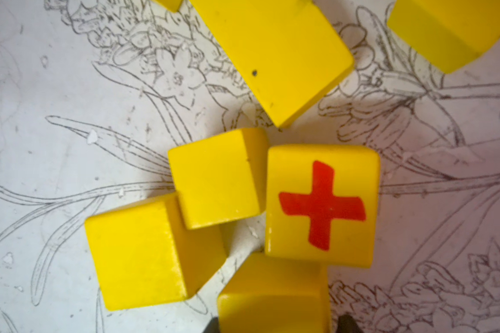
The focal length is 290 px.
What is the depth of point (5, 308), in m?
0.14
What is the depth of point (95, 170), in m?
0.12
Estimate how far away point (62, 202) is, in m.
0.13
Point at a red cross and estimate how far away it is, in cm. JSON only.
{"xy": [322, 204], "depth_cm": 7.6}
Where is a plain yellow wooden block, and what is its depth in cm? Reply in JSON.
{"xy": [272, 299], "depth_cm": 8.1}
